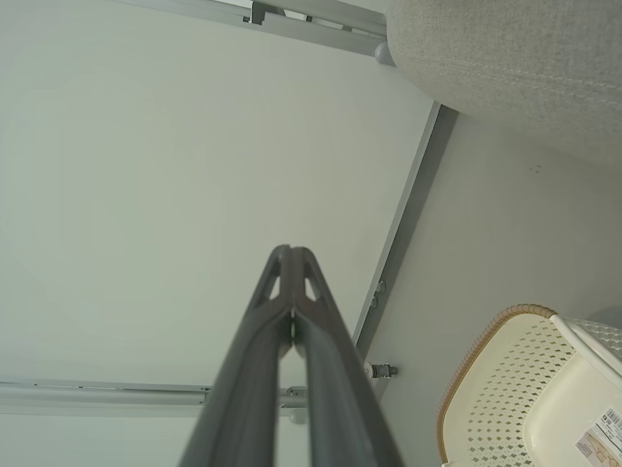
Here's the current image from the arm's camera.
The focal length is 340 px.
measured distance point [398, 89] to the basket @ [486, 367]: 54.1 cm.
Distance (the grey seat @ [566, 69], point [426, 56]): 16.6 cm.
real distance point [493, 226] to point [289, 123]: 44.4 cm.
viewer distance to the grey seat @ [566, 69]: 19.2 cm.
3D dist point [121, 404] to point [580, 113]: 107.7 cm.
